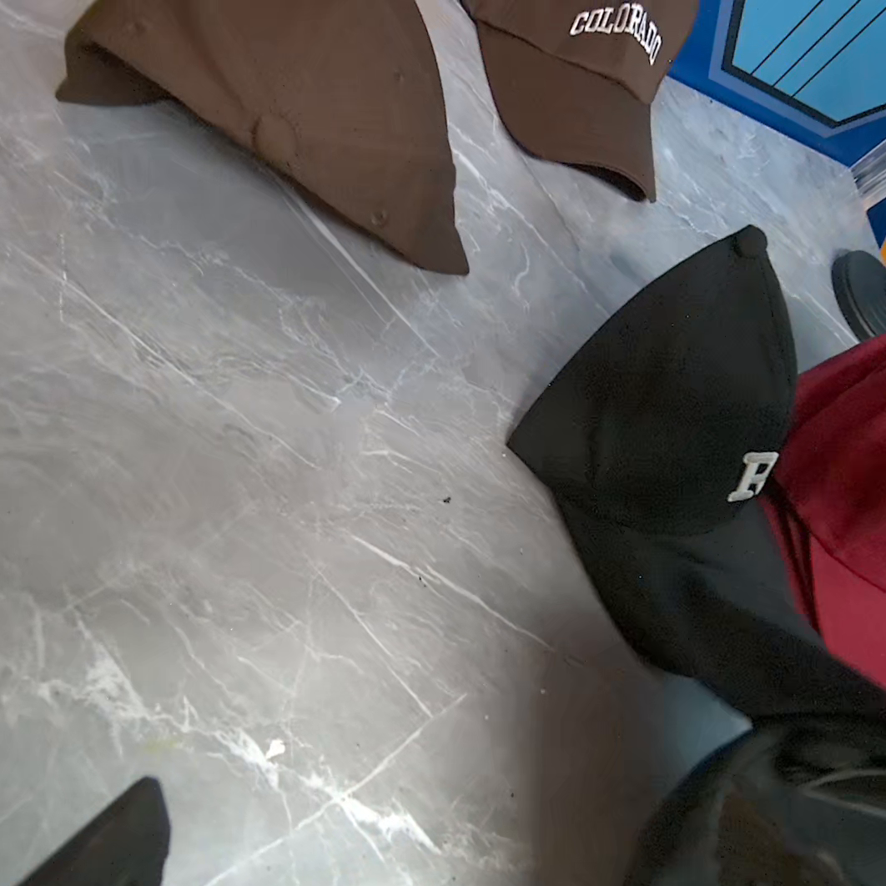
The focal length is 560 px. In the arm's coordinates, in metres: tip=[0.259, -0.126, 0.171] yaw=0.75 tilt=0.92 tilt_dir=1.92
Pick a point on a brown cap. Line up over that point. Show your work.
Brown cap: pixel (310, 78)
Going straight down, the gripper lands at: (267, 754)
Offset right in the picture ≈ -0.027 m, after correcting for the viewing angle (in raw pixels, the point is right of the landing spot)
Offset up in the picture ≈ 0.233 m
Picture right, in the arm's axes = (cos(yaw), sin(yaw)) = (cos(0.75), sin(0.75)) = (0.732, 0.682)
Picture up, in the arm's axes = (-sin(yaw), cos(yaw)) = (-0.682, 0.732)
Move = offset right × picture right + offset up × picture up = -0.027 × (0.732, 0.682) + 0.233 × (-0.682, 0.732) = (-0.179, 0.152) m
New position = tip + move = (0.259, -0.126) + (-0.179, 0.152) = (0.080, 0.026) m
Length of the move = √((-0.179)² + 0.152²) = 0.235 m
Lined up before moving (within 0.02 m)? 0.235 ≥ 0.02, so no
